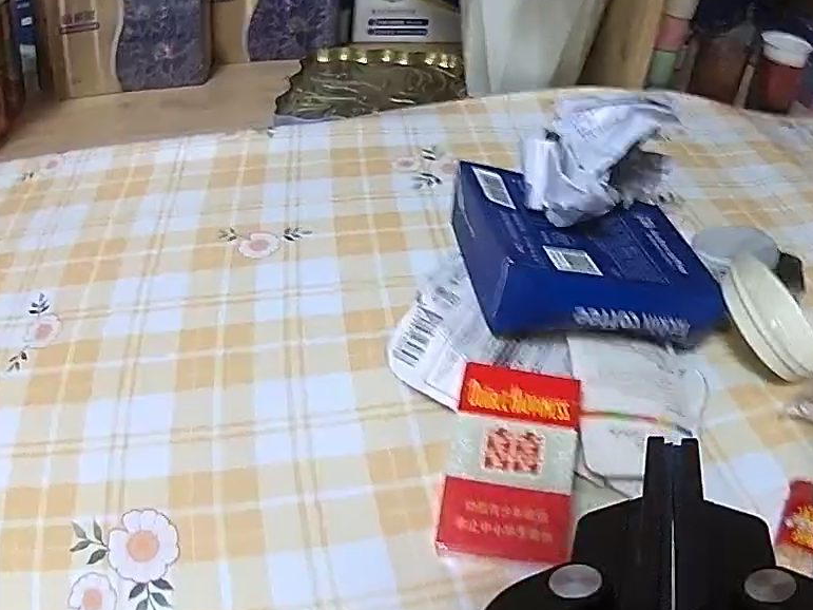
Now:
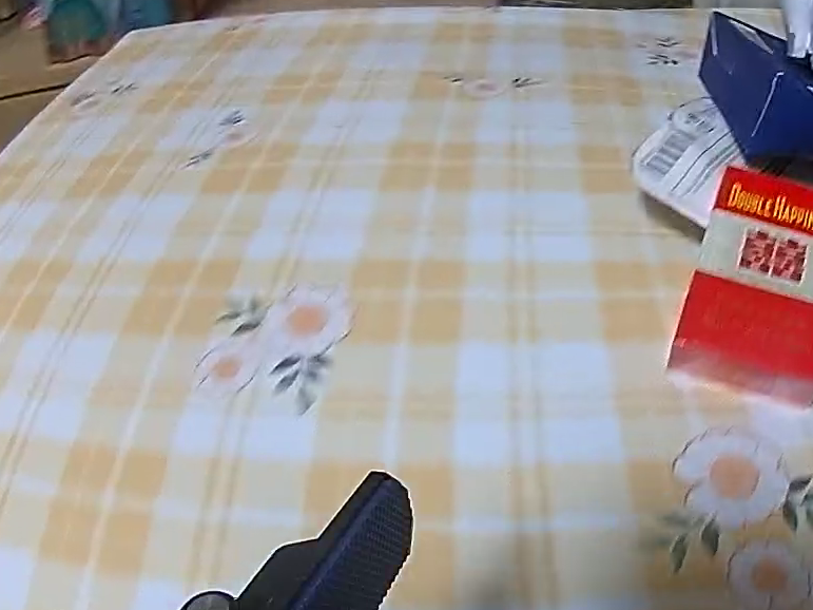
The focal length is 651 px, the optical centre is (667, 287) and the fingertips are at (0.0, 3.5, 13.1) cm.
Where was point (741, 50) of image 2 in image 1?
[483, 211]
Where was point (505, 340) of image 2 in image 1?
[303, 547]
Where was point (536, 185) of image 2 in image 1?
[310, 368]
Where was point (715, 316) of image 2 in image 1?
[467, 518]
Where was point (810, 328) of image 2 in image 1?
[551, 517]
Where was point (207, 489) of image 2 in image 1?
out of view
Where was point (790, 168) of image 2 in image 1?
[532, 335]
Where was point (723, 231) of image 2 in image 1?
[466, 434]
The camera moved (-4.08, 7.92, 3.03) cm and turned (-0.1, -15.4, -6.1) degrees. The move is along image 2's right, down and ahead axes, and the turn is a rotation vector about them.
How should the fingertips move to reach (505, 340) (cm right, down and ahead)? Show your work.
Same point in image 1: (303, 547)
Lens distortion: too large to triangulate
Estimated depth ≈ 24.2 cm
Right of the camera ≈ -6.2 cm
Down from the camera ≈ 2.0 cm
From the fingertips = (right, down, depth) - fingertips = (-6.2, 2.0, 24.2) - (0.0, 3.5, 13.1) = (-6.2, -1.5, 11.1) cm
Is that point where the fingertips would close? no
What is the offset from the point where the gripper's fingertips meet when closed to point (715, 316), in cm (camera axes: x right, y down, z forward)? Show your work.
Same point in image 1: (467, 518)
Lens distortion: too large to triangulate
Estimated depth ≈ 23.3 cm
Right of the camera = (x - centre x) * depth / focal length = (715 - 667) * 23.3 / 651 = 1.7 cm
Down from the camera = (y - centre y) * depth / focal length = (316 - 287) * 23.3 / 651 = 1.0 cm
From the fingertips = (right, down, depth) - fingertips = (1.7, 1.0, 23.3) - (0.0, 3.5, 13.1) = (1.7, -2.5, 10.2) cm
Is that point where the fingertips would close? no
